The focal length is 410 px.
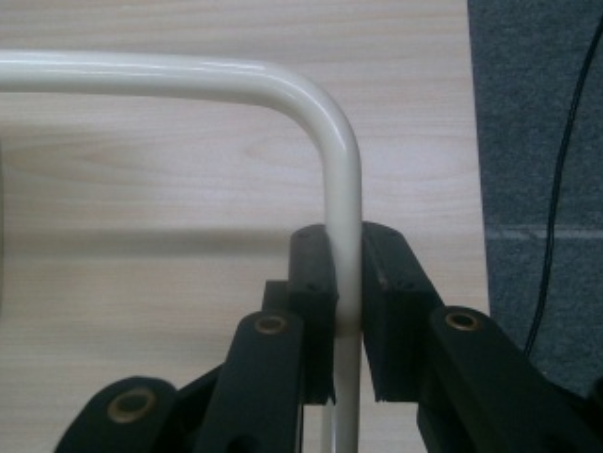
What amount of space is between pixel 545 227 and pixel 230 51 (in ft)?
2.641

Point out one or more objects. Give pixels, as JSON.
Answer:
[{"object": "cream ring", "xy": [342, 189]}]

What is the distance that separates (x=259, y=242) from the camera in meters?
0.224

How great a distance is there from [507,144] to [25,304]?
882mm

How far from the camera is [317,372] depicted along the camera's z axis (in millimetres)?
71

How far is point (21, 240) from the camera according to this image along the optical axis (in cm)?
23.3

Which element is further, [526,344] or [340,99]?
[526,344]

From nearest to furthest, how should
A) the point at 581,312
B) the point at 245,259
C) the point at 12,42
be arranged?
the point at 245,259, the point at 12,42, the point at 581,312

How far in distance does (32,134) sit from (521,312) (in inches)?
33.92

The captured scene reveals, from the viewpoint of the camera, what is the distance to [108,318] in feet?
0.737

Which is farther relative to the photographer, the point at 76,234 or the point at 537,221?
the point at 537,221

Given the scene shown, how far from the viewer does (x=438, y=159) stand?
22.3cm

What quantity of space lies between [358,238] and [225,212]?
0.156m

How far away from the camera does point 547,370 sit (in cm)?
80.5

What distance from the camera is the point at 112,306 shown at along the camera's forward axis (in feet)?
0.739

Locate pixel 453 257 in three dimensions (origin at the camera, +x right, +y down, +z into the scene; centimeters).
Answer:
(8.0, 1.7, 21.7)

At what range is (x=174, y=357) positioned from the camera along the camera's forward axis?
0.220 meters

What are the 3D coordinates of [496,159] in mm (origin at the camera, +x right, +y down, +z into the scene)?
(407, -140, 850)
